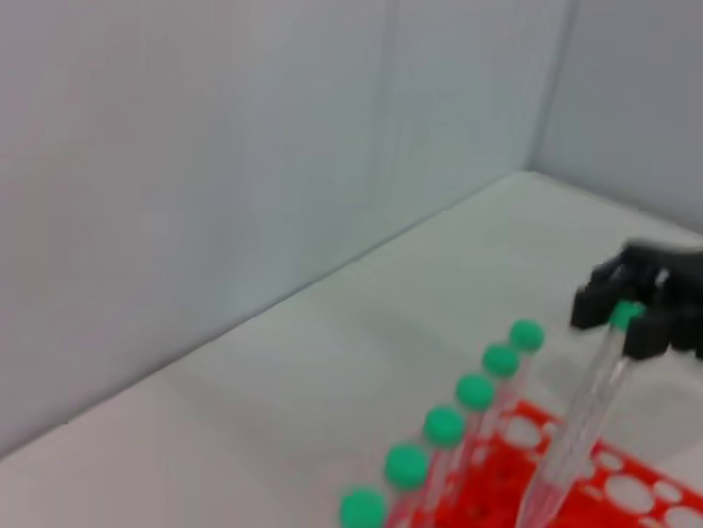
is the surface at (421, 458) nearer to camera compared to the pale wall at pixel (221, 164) Yes
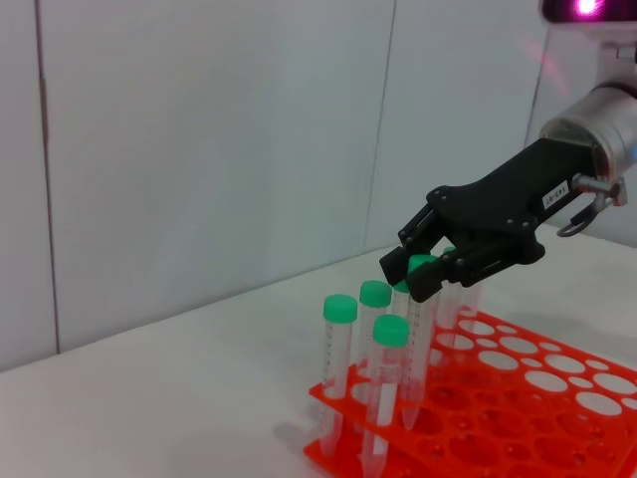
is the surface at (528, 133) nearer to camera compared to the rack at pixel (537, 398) No
